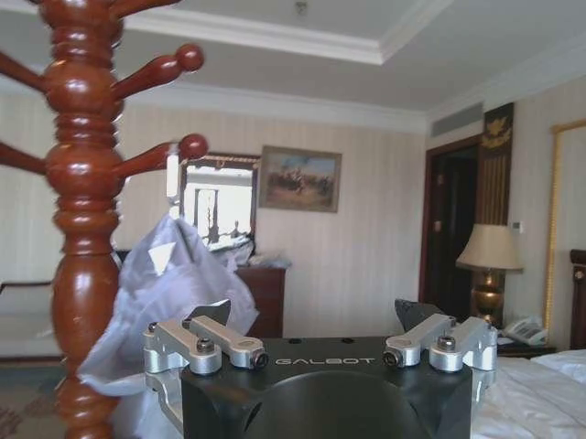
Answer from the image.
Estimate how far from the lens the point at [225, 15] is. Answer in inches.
93.8
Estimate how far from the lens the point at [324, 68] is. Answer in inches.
113.0
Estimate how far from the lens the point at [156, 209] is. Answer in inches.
130.7
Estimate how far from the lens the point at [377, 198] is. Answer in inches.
150.3
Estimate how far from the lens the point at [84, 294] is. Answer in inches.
16.2
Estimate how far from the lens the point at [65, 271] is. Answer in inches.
16.2
